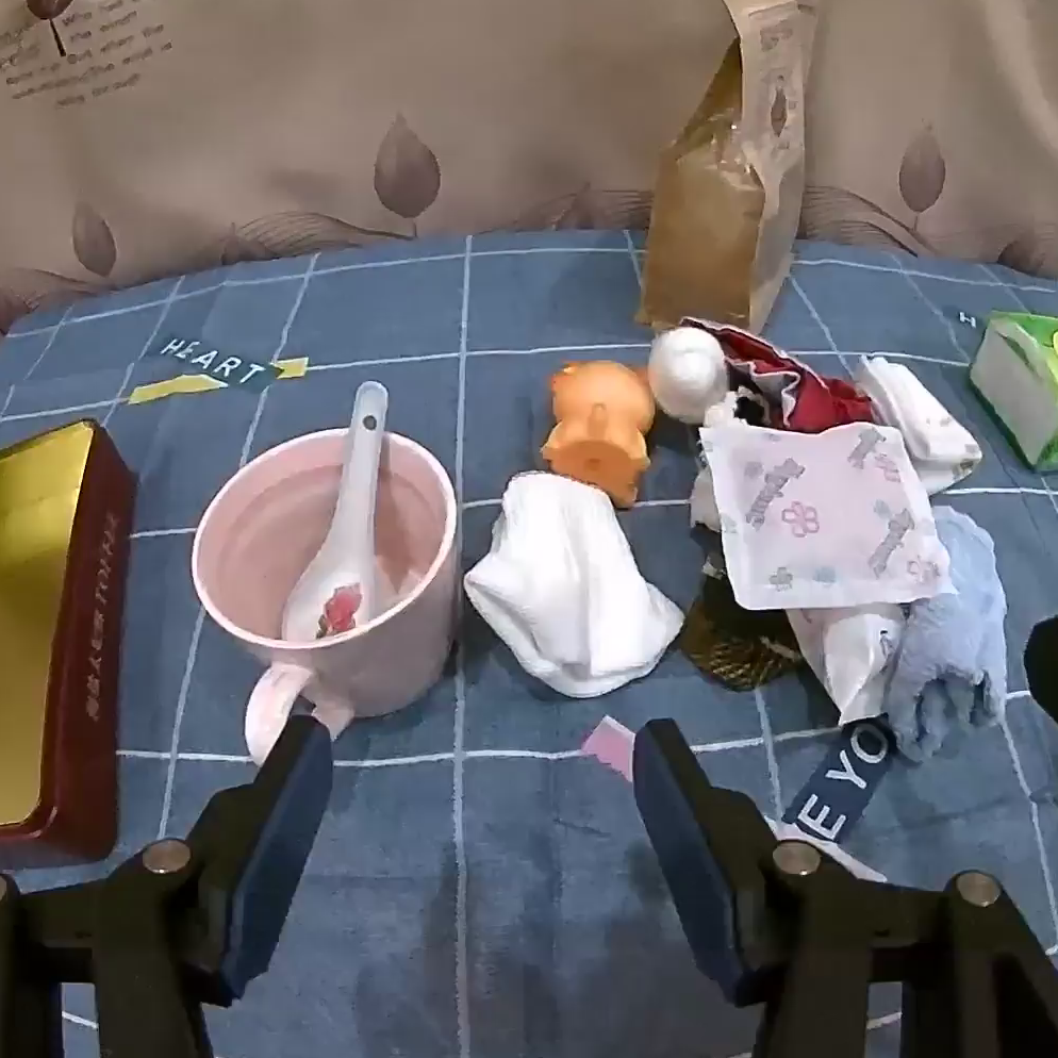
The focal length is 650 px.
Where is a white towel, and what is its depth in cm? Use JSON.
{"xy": [559, 589], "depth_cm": 23.4}
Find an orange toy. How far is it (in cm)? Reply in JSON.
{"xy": [600, 401], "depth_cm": 30.5}
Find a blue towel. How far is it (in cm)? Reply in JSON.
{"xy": [949, 671], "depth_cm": 18.3}
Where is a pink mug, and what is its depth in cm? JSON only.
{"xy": [264, 526], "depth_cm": 25.3}
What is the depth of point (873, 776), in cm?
22.2
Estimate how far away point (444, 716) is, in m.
0.255
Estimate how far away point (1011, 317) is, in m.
0.298
